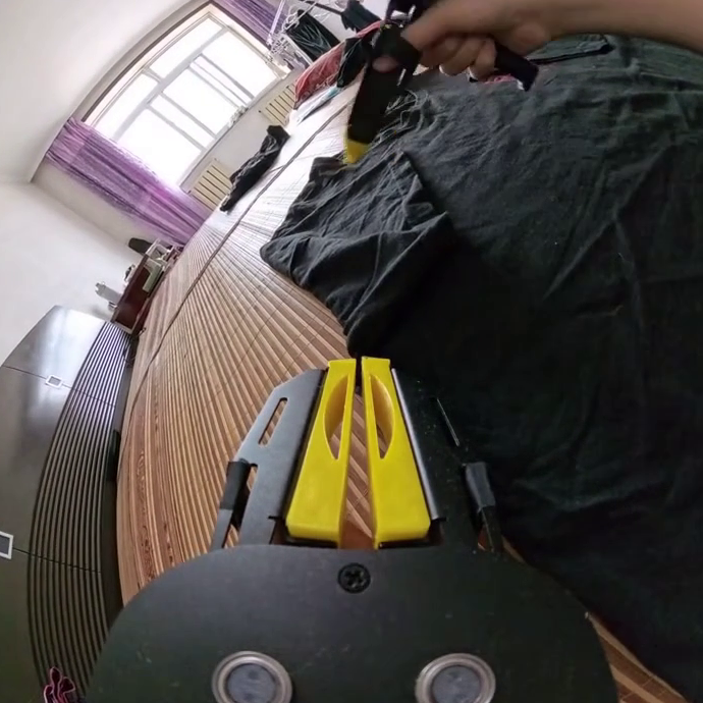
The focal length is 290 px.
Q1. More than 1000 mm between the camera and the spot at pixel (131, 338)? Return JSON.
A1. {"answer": true}

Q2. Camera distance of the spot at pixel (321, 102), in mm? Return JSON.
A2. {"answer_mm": 1151}

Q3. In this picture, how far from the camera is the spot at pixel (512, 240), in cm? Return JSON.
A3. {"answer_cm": 20.9}

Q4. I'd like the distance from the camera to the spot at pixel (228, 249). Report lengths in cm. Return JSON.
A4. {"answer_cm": 76.0}

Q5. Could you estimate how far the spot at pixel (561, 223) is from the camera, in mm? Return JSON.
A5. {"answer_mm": 183}

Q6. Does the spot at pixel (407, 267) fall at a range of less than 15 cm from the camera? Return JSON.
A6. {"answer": false}

